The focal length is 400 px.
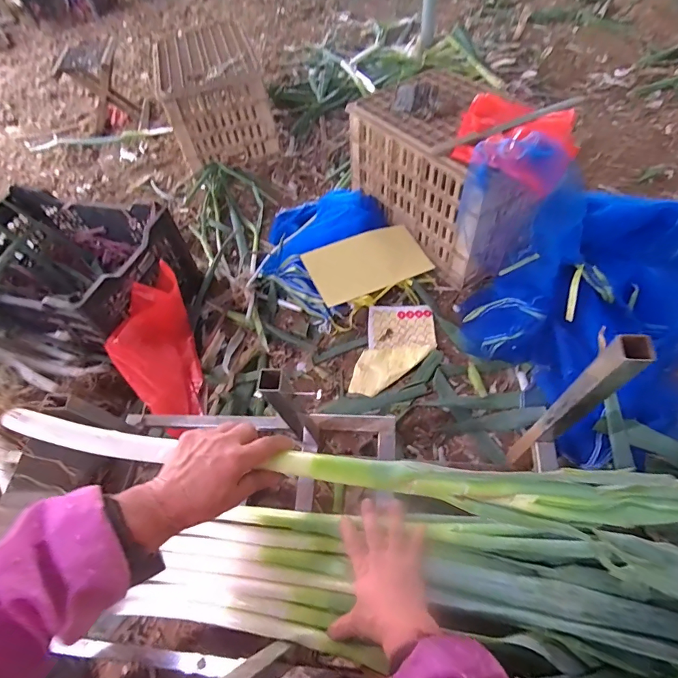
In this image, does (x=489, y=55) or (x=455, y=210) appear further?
(x=489, y=55)

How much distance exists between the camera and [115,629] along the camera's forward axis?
0.708 meters

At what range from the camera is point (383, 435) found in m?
0.632

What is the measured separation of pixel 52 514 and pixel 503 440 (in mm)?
754

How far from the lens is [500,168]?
2.688 ft

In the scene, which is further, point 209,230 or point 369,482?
point 209,230

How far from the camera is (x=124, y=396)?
89.6 centimetres

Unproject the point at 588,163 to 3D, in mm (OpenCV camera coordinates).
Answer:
(809, -570, 1314)

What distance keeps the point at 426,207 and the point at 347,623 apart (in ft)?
2.841

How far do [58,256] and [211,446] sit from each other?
3.324 feet

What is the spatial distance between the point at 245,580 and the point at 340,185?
112.2cm

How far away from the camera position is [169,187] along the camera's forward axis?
1421 mm

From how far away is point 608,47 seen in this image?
170.0cm

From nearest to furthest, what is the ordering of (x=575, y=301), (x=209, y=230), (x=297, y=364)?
(x=575, y=301) < (x=297, y=364) < (x=209, y=230)

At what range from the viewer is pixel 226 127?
132.3cm

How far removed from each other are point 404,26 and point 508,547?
230.5 centimetres

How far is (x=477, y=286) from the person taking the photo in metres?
1.049

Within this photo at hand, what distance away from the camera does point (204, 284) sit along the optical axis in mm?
1114

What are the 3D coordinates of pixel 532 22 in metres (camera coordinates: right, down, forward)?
(0.903, -1.476, 1.891)

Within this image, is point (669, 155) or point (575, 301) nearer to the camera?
point (575, 301)

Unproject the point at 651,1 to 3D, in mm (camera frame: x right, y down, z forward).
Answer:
(1460, -1574, 1890)

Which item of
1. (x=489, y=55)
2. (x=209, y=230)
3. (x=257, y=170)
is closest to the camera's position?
(x=209, y=230)

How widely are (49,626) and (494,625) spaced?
430 millimetres
